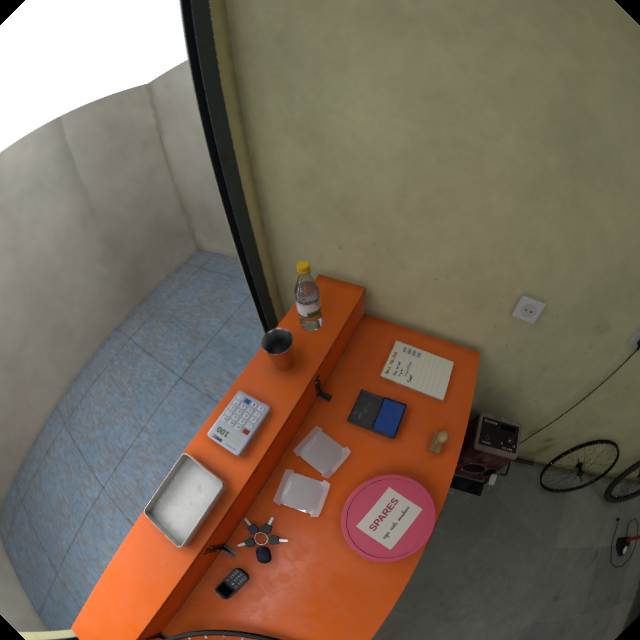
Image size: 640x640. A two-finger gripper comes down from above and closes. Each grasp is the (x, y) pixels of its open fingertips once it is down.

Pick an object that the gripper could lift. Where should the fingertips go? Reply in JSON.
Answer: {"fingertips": [[267, 362], [298, 352]]}

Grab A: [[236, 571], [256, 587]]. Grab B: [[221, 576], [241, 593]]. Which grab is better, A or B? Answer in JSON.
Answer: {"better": "B", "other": "finger_hits_object"}

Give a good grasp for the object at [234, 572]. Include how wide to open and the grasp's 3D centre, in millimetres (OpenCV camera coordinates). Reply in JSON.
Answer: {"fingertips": [[219, 572], [249, 590]], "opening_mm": 89, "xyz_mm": [-214, 651, 394]}

